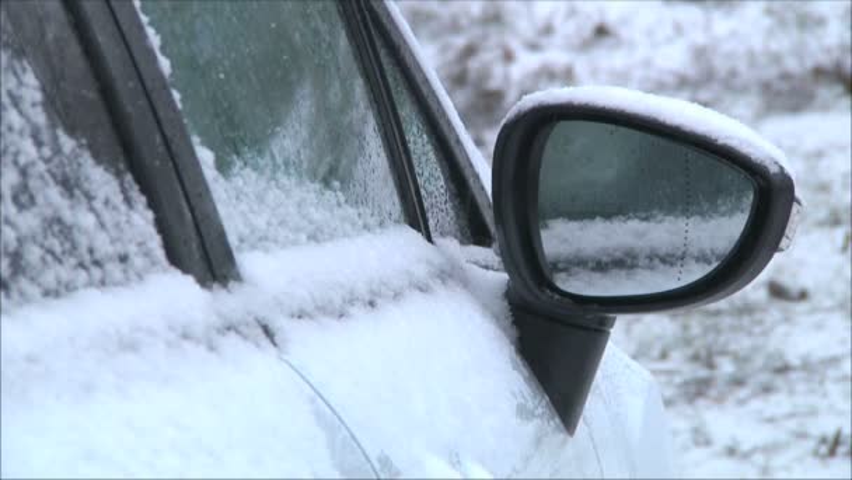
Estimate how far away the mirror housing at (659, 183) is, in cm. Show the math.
Endpoints: (491, 200), (798, 200)
Actual span ≈ 24.9 cm
Span in the image = 798 − 491 = 307 px
Focal length ≈ 4260 px
Distance from the camera = focal length × actual span ÷ span in the image = 4260 × 24.9 ÷ 307 = 345.5 cm
